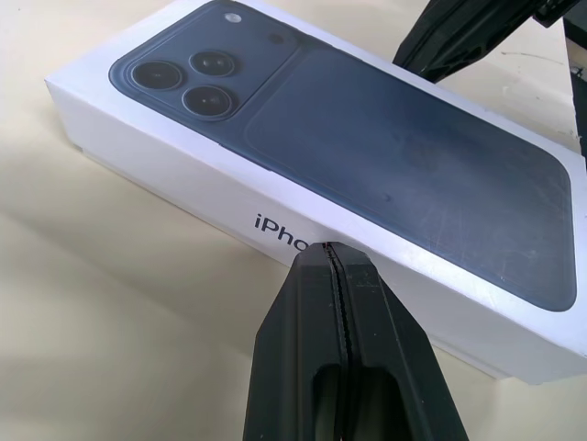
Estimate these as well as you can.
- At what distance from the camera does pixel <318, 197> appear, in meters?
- 0.097 m, roughly.
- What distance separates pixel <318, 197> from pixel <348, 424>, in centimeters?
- I'd say 5.4 cm.
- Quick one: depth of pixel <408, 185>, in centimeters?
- Estimated at 10.7 cm.
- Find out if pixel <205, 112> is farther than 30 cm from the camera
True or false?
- False.
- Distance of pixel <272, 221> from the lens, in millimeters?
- Looks like 103 mm.
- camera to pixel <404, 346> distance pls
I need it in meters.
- Close to 0.062 m.
